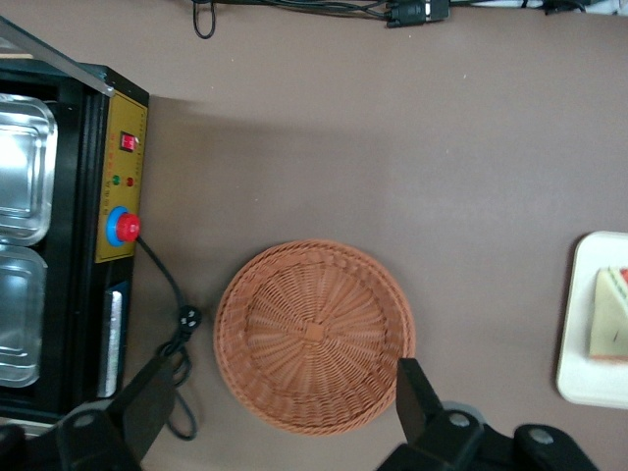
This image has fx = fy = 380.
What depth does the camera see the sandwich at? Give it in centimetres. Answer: About 57.5cm from the camera.
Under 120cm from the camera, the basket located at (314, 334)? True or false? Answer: True.
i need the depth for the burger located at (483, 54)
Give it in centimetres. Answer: I don't see the burger anywhere in the frame.
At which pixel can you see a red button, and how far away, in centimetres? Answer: (123, 228), 52.9cm
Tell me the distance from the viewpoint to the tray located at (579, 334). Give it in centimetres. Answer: Somewhere near 58.0cm.
